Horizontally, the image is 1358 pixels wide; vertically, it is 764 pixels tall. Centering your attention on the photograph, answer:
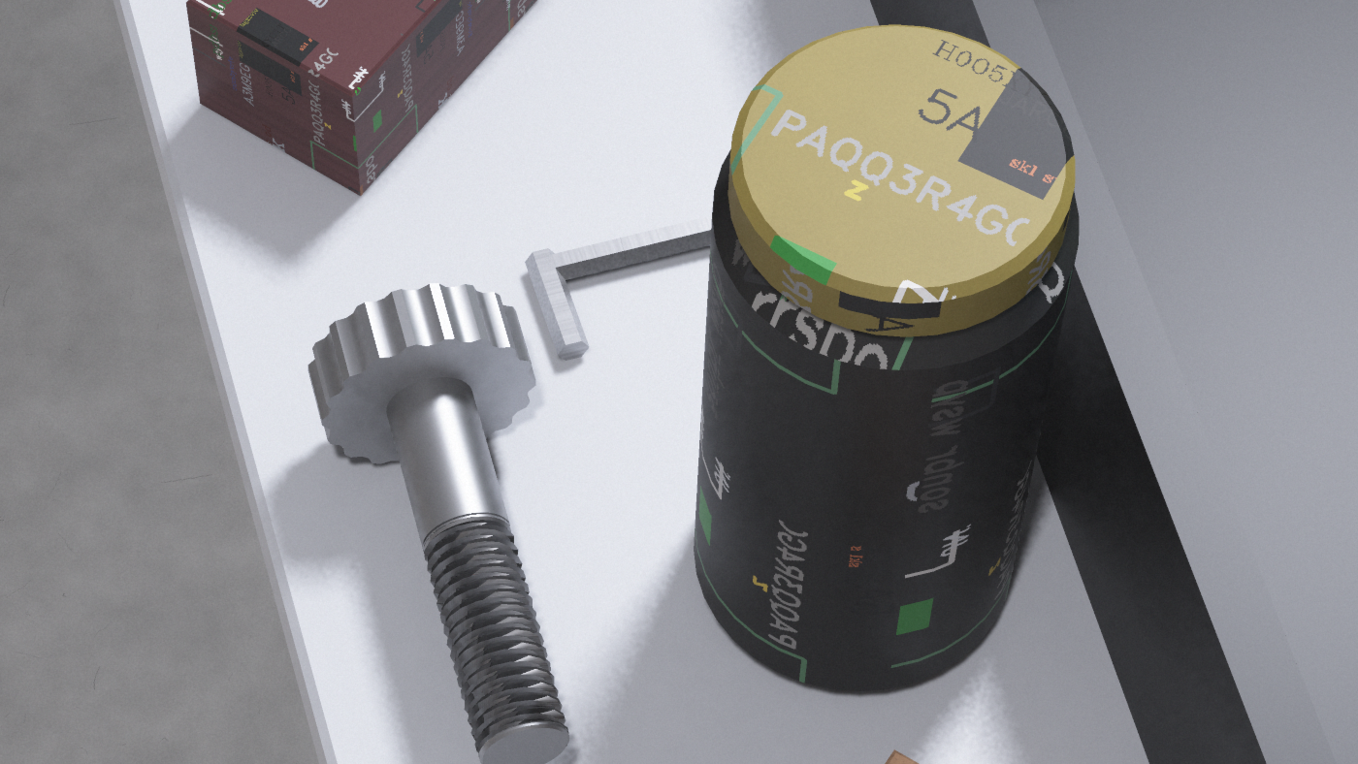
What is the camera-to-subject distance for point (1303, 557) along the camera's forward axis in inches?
31.86

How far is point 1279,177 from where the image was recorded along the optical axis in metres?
0.866

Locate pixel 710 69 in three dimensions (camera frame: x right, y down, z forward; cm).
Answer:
(0.8, -7.6, 88.3)

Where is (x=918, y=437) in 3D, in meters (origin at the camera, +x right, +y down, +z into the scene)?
(0.046, 0.011, 0.700)

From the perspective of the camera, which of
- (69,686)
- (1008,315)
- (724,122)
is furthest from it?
(69,686)

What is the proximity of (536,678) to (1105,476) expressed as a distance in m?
0.127

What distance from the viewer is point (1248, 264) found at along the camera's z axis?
852 mm

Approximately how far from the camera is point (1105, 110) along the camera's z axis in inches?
34.47

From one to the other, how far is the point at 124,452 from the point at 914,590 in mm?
886

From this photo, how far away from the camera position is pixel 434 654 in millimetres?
794

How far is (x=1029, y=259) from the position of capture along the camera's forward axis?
0.671 meters

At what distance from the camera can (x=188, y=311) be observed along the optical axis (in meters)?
1.629

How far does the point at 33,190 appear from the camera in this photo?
1663 mm

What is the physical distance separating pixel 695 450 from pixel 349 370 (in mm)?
86

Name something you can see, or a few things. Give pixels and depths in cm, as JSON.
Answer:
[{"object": "hex key", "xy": [598, 261], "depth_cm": 84.5}]

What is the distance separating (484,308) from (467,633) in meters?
0.076

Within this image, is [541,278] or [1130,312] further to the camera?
[541,278]

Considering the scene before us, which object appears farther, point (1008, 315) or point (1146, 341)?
point (1146, 341)
